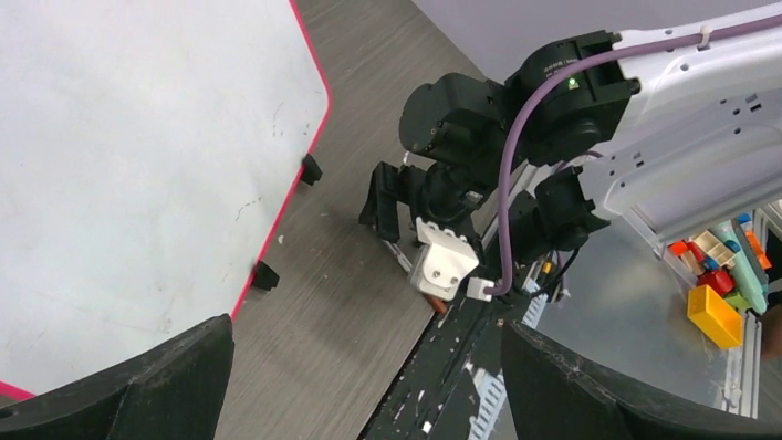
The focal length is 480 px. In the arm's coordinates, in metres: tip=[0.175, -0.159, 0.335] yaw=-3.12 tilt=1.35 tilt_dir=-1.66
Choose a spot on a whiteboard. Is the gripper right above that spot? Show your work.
Whiteboard: pixel (113, 124)
Going straight down, the gripper lands at: (203, 436)
Gap right in the picture: about -0.107 m
Gap up in the picture: about 0.167 m
Picture right, in the arm's axes = (cos(yaw), sin(yaw)) = (cos(-3.12), sin(-3.12)) = (-1.000, -0.022)
Picture up, in the arm's axes = (-sin(yaw), cos(yaw)) = (0.022, -1.000)
Move = gap right * picture right + gap up * picture up = -0.107 * (-1.000, -0.022) + 0.167 * (0.022, -1.000) = (0.111, -0.165) m
Goal = tip + move = (0.175, -0.159) + (0.111, -0.165) = (0.286, -0.324) m
Length of the move = sqrt(0.111^2 + (-0.165)^2) = 0.199 m
Lined up (within 0.02 m)? 0.199 >= 0.02, so no
